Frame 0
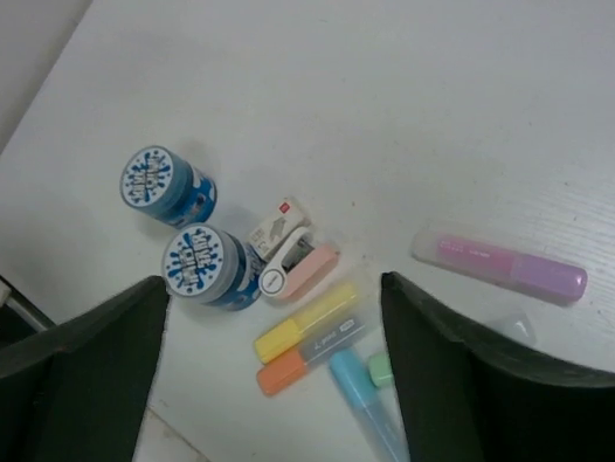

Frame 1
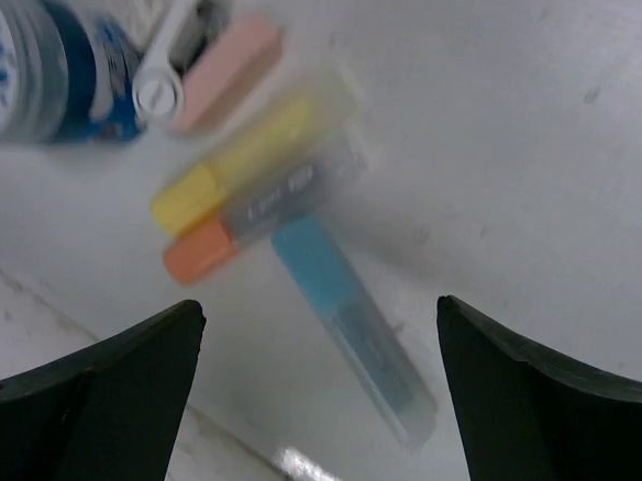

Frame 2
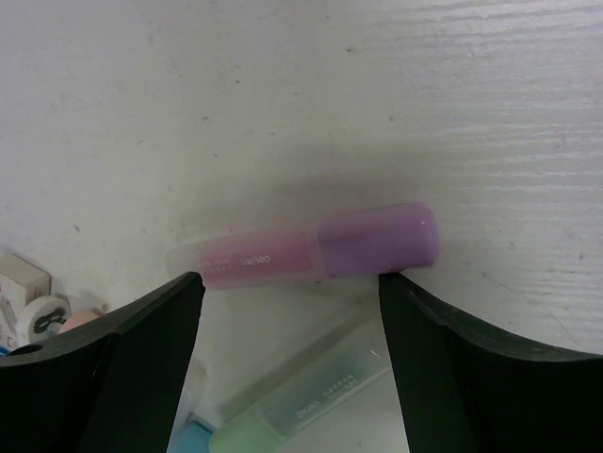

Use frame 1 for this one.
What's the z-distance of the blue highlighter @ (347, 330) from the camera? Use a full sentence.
The camera sees the blue highlighter @ (347, 330) at a depth of 19.2 cm.
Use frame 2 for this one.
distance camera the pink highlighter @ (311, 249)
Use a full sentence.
The pink highlighter @ (311, 249) appears at a camera distance of 14.5 cm.
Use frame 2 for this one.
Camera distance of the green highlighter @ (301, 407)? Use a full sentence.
From the lens, the green highlighter @ (301, 407) is about 16.4 cm away.
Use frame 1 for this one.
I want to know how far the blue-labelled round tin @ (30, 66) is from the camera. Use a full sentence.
As far as I can tell, the blue-labelled round tin @ (30, 66) is 15.8 cm from the camera.
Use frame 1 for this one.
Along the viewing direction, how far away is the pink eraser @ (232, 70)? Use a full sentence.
The depth of the pink eraser @ (232, 70) is 17.9 cm.
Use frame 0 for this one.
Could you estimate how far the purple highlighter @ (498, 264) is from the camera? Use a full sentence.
The purple highlighter @ (498, 264) appears at a camera distance of 34.5 cm.
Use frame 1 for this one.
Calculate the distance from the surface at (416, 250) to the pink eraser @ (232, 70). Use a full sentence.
Measured in 3D, the distance from the surface at (416, 250) to the pink eraser @ (232, 70) is 10.8 cm.
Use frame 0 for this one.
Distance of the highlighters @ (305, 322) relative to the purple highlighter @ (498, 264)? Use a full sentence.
The highlighters @ (305, 322) lie at a distance from the purple highlighter @ (498, 264) of about 15.4 cm.
